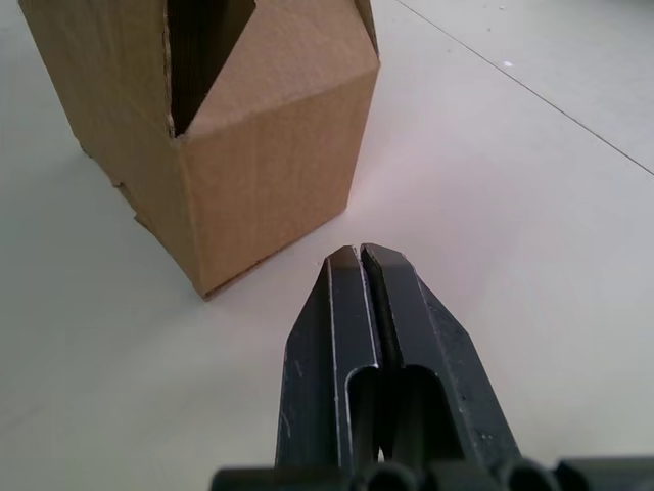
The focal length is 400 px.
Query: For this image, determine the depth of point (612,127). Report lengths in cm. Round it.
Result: 23 cm.
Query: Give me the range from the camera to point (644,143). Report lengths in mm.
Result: 222 mm.
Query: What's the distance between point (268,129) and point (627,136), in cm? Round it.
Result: 22 cm.
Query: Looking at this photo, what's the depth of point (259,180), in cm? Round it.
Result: 12 cm.
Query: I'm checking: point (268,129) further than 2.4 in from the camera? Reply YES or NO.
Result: YES.
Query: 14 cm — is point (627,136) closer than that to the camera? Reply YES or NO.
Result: NO.
